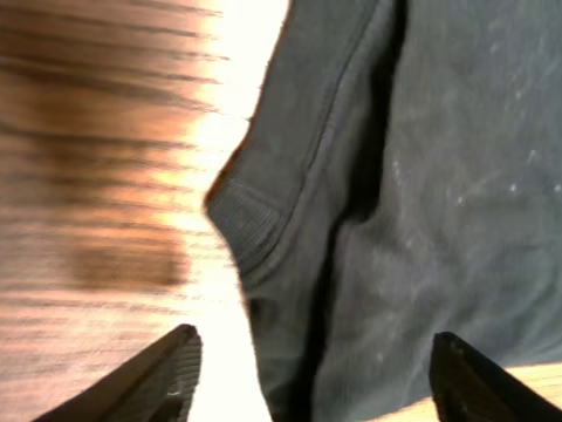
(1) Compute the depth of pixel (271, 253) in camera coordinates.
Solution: About 117 millimeters
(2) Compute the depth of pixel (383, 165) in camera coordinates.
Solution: About 123 millimeters
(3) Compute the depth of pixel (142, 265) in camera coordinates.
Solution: About 108 millimeters
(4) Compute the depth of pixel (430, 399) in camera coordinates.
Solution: About 161 millimeters
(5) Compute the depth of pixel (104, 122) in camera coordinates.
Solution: About 94 millimeters
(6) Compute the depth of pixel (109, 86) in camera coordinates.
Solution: About 92 millimeters
